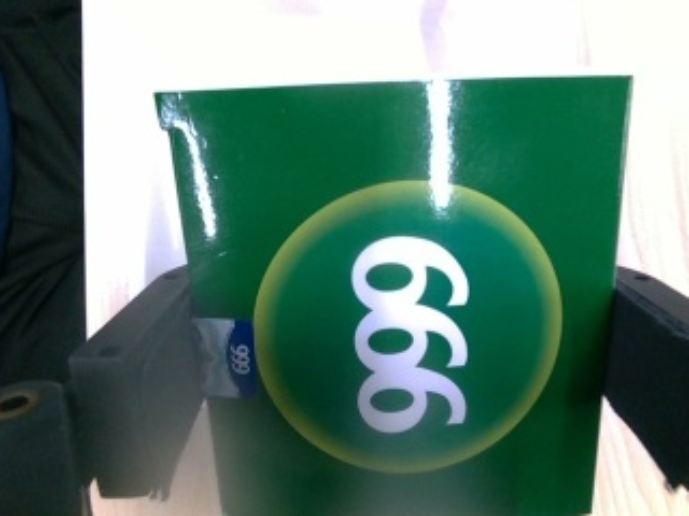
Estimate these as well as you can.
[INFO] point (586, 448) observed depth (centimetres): 8.7
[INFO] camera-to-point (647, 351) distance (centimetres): 7.3
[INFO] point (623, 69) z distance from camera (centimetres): 31.6
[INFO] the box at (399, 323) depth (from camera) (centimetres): 7.9
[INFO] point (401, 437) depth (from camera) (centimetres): 8.4
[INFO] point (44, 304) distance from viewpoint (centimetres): 37.9
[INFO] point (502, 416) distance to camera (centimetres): 8.4
